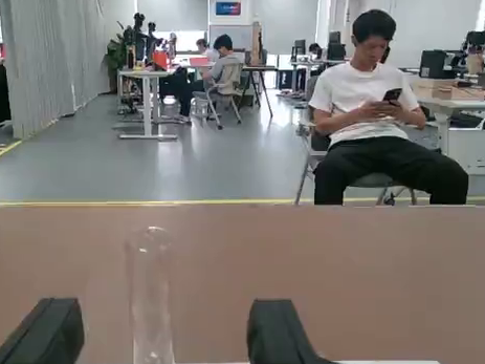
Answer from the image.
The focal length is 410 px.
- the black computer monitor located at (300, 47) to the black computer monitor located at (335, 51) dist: 20.9 inches.
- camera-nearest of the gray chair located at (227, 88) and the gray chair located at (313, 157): The gray chair located at (313, 157).
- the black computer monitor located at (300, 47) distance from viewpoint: 243.9 inches.
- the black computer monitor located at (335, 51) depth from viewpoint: 239.5 inches.
